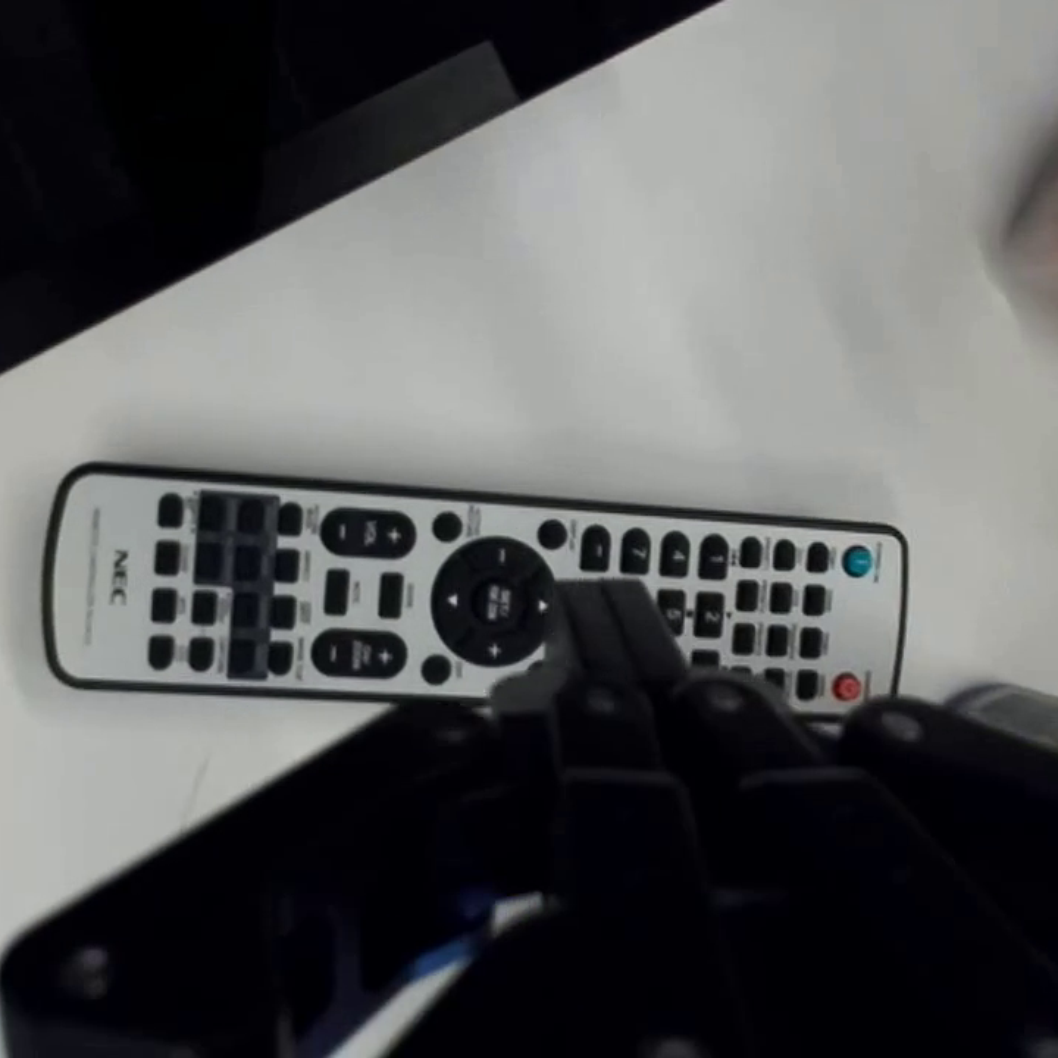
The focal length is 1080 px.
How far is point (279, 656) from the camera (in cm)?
25.2
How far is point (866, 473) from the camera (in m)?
0.300
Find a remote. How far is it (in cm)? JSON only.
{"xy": [235, 585], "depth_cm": 24.9}
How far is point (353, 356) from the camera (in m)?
0.273
